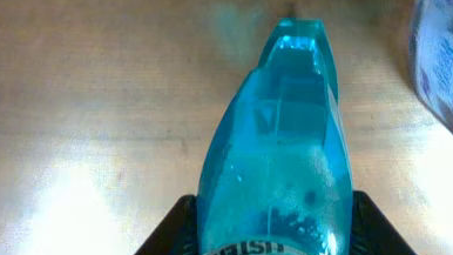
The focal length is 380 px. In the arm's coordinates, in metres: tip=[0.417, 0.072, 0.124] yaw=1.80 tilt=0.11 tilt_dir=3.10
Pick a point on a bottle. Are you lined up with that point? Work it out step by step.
Bottle: pixel (272, 225)
Where the gripper would land: (270, 59)
Gap right in the image: about 0.000 m
Gap up in the image: about 0.011 m (measured parallel to the ground, though from here the point appears below the landing spot)
Image right, in the arm's axes = (cos(yaw), sin(yaw)) = (cos(1.80), sin(1.80)) = (-0.227, 0.974)
Image up, in the arm's axes = (-sin(yaw), cos(yaw)) = (-0.974, -0.227)
Move = gap right * image right + gap up * image up = 0.000 * (-0.227, 0.974) + 0.011 * (-0.974, -0.227) = (-0.011, -0.002) m
Target = tip + move = (0.417, 0.072) + (-0.011, -0.002) = (0.406, 0.070) m
Length of the move = sqrt((-0.011)^2 + (-0.002)^2) = 0.011 m
Lined up (within 0.02 m)? 0.011 < 0.02, so yes
